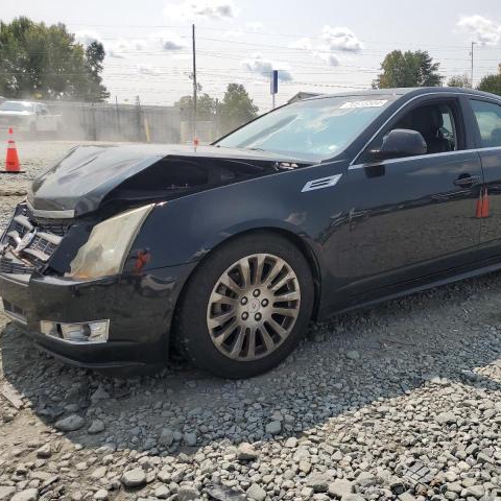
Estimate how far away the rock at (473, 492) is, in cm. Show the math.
Opposite edges: (461, 494), (484, 493)
Actual span ~ 9.4 cm
Span in pixels = sqrt((484 - 461)**2 + (494 - 493)**2) = 23 px
Focal length ~ 520 px
Distance = focal length * actual span / span in pixels = 520 * 9.4 / 23 = 212.5 cm
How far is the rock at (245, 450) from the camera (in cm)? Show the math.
Opposite edges: (236, 454), (258, 453)
Actual span ~ 9.4 cm
Span in pixels = sqrt((258 - 236)**2 + (454 - 453)**2) = 22 px
Distance = focal length * actual span / span in pixels = 520 * 9.4 / 22 = 222.2 cm
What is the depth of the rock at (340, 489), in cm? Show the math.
Opposite edges: (328, 488), (353, 488)
Actual span ~ 10.2 cm
Span in pixels = 353 - 328 = 25 px
Distance = focal length * actual span / span in pixels = 520 * 10.2 / 25 = 212.2 cm
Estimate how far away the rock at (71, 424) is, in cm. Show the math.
Opposite edges: (54, 427), (84, 419)
Actual span ~ 14.3 cm
Span in pixels = sqrt((84 - 54)**2 + (427 - 419)**2) = 31 px
Distance = focal length * actual span / span in pixels = 520 * 14.3 / 31 = 239.9 cm
